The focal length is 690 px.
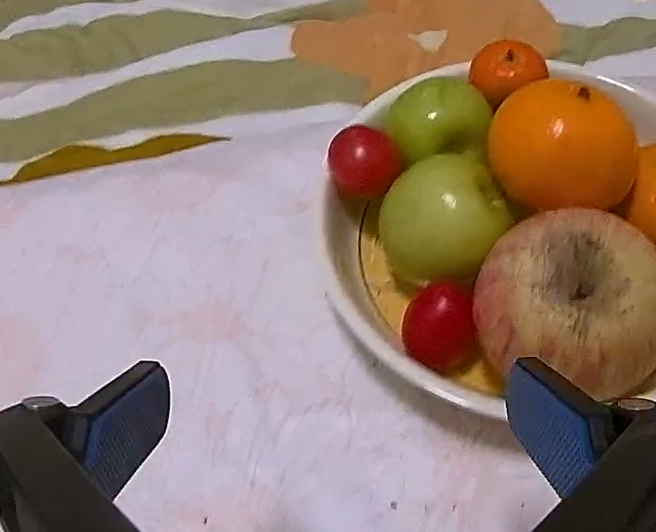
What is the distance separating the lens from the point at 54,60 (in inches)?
28.49

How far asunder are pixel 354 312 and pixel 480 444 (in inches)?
2.79

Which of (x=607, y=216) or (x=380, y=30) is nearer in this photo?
(x=607, y=216)

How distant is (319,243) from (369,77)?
42.4cm

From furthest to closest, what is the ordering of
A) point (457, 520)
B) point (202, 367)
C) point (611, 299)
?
1. point (202, 367)
2. point (457, 520)
3. point (611, 299)

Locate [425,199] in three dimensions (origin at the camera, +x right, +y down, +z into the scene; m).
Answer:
(0.037, -0.025, 0.265)

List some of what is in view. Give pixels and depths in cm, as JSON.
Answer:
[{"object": "pale pink floral cloth", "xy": [182, 278], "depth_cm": 31.6}]

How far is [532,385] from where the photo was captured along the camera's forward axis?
0.130m

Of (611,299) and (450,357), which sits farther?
(450,357)

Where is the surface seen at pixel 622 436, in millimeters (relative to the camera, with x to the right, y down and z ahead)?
(43, 26, 95)

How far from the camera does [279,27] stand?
0.715 meters

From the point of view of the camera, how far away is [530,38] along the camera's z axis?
66.8cm

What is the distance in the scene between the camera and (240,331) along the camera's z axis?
11.67 inches

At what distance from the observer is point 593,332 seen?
211mm

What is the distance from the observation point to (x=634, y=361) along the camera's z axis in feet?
0.694

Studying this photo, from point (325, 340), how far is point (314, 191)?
0.085 metres

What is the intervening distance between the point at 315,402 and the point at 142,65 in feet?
1.773

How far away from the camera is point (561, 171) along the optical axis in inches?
9.72
